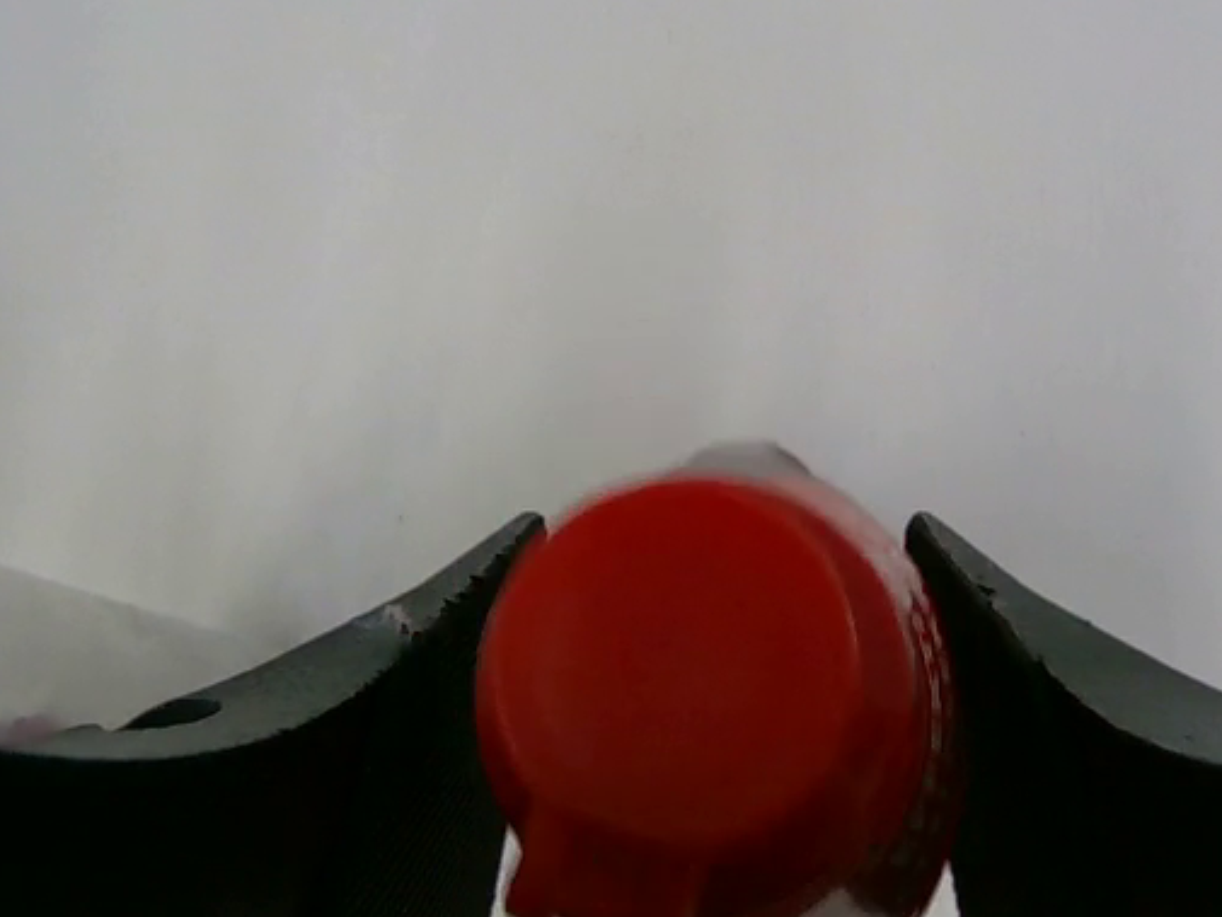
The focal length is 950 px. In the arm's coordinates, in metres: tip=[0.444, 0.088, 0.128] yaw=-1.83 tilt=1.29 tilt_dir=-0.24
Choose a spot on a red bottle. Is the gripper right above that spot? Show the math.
Red bottle: pixel (688, 702)
Where the gripper would land: (757, 653)
Error right in the picture ≈ 0.004 m
Error up in the picture ≈ -0.033 m
Picture right, in the arm's axes = (cos(yaw), sin(yaw)) = (cos(-1.83), sin(-1.83)) = (-0.256, -0.967)
Picture up, in the arm's axes = (-sin(yaw), cos(yaw)) = (0.967, -0.256)
Move = error right × picture right + error up × picture up = 0.004 × (-0.256, -0.967) + (-0.033) × (0.967, -0.256) = (-0.033, 0.005) m
Target = tip + move = (0.444, 0.088) + (-0.033, 0.005) = (0.411, 0.093) m
Length of the move = √((-0.033)² + 0.005²) = 0.033 m
Lined up (within 0.02 m)? 0.033 ≥ 0.02, so no
